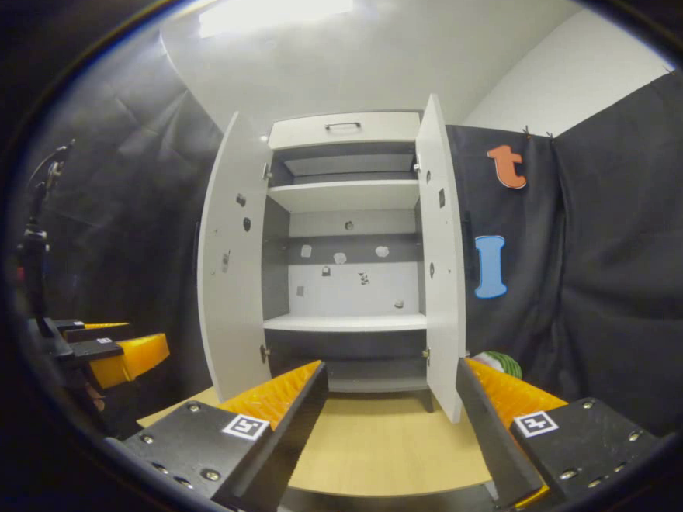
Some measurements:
The actual distance between point column 440, row 119 and point column 447, row 258 is close to 34.3 cm.
The z-distance from the camera to point column 313, row 438 is 48.1 cm.
The range from the camera to point column 376, row 175 is 91.6 cm.
Between point column 440, row 119 and point column 546, row 185, the one that lies farther from the camera is point column 546, row 185.
Of point column 447, row 258 and point column 572, row 319, the lower depth value goes to point column 447, row 258.
